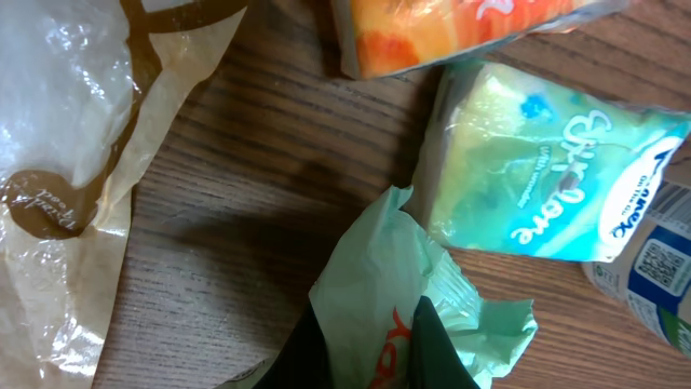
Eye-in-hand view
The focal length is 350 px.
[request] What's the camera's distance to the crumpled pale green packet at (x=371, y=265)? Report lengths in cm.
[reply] 7.9
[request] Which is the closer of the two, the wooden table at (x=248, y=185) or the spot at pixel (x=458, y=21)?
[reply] spot at pixel (x=458, y=21)
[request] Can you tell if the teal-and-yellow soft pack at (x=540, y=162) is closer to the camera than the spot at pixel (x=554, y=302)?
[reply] Yes.
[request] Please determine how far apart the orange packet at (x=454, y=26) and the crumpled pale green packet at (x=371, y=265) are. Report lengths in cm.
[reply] 5.6
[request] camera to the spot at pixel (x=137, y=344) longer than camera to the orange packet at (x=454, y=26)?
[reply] Yes.
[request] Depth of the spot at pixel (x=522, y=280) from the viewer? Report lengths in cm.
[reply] 14.9
